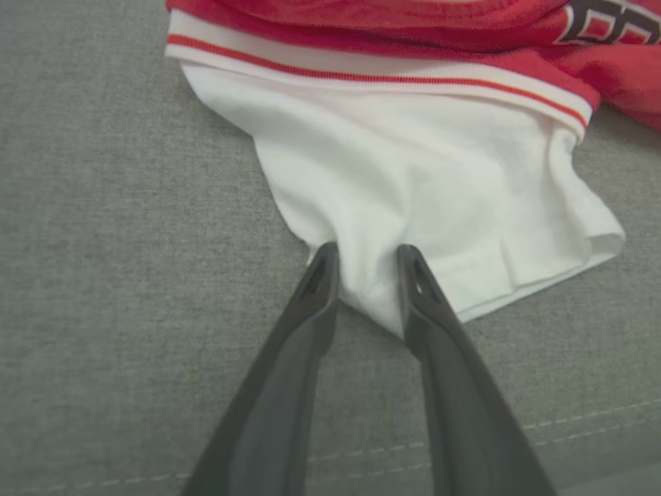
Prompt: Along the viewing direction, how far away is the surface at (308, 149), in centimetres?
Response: 11.6 cm or so.

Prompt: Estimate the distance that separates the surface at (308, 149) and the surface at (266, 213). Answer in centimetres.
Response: 2.7 cm or so.

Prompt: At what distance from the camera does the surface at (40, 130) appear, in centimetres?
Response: Close to 11.1 cm.

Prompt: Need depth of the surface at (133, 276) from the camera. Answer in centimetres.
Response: 9.9 cm or so.

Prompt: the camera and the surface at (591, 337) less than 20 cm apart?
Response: Yes

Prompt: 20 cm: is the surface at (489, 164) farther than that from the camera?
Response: No

